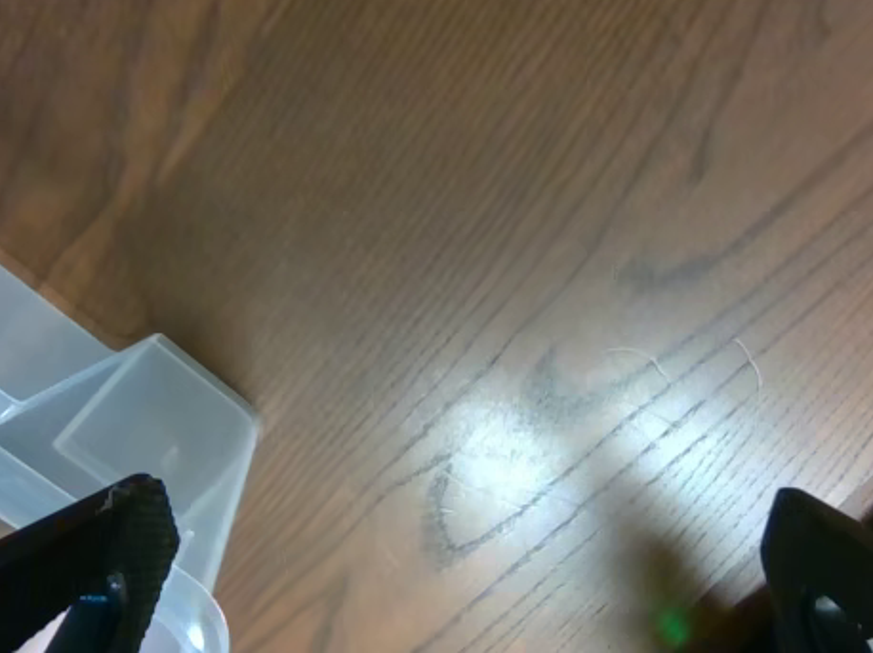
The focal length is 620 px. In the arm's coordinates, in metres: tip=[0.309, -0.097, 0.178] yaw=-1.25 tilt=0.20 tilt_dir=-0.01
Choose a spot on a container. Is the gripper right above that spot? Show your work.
Container: pixel (31, 414)
Where the gripper would land: (434, 285)
Error right in the image ≈ -0.186 m
Error up in the image ≈ -0.059 m
Image right, in the arm's axes = (cos(yaw), sin(yaw)) = (cos(-1.25), sin(-1.25)) = (0.315, -0.949)
Image up, in the arm's axes = (-sin(yaw), cos(yaw)) = (0.949, 0.315)
Move = error right × image right + error up × image up = -0.186 × (0.315, -0.949) + (-0.059) × (0.949, 0.315) = (-0.115, 0.158) m
New position = tip + move = (0.309, -0.097) + (-0.115, 0.158) = (0.194, 0.061) m
Distance to move = √((-0.115)² + 0.158²) = 0.195 m
Lined up (within 0.02 m)? 0.195 ≥ 0.02, so no
